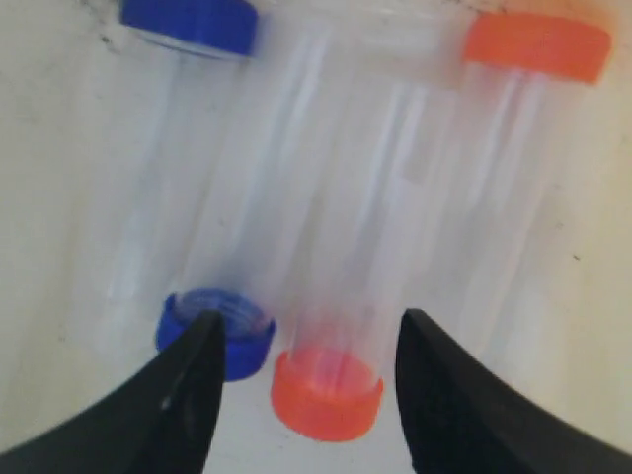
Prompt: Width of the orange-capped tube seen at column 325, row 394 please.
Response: 0.034 m

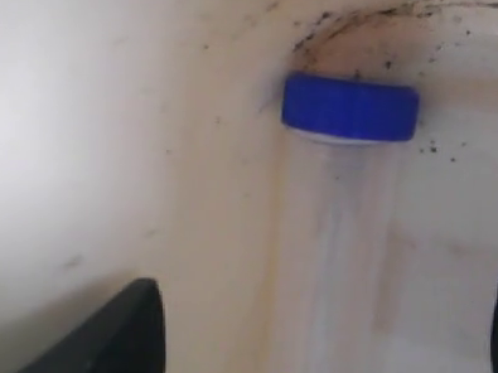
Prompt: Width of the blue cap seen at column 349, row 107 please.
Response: 0.013 m

